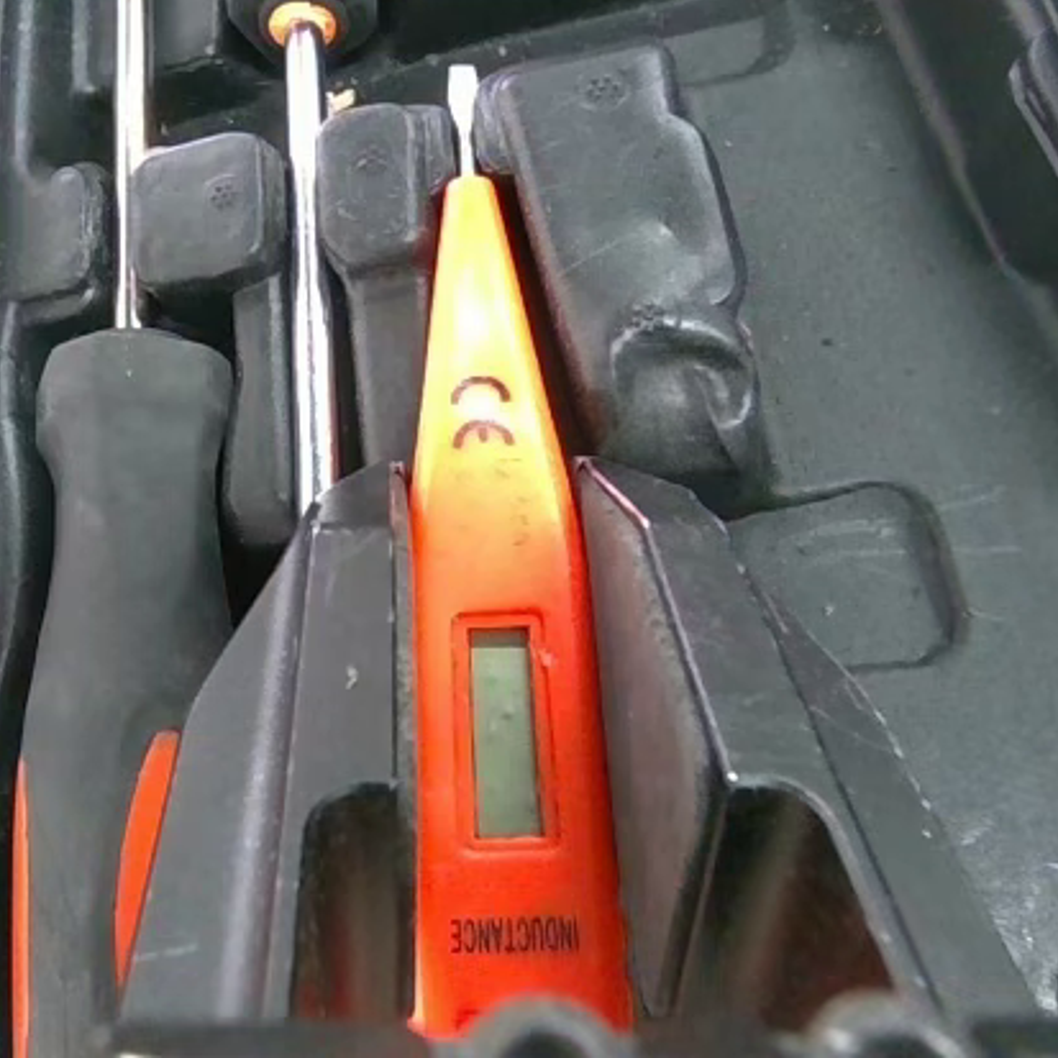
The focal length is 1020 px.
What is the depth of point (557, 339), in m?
0.104
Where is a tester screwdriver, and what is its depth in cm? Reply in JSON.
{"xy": [490, 726], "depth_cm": 8.2}
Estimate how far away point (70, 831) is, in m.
0.090
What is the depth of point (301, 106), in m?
0.125
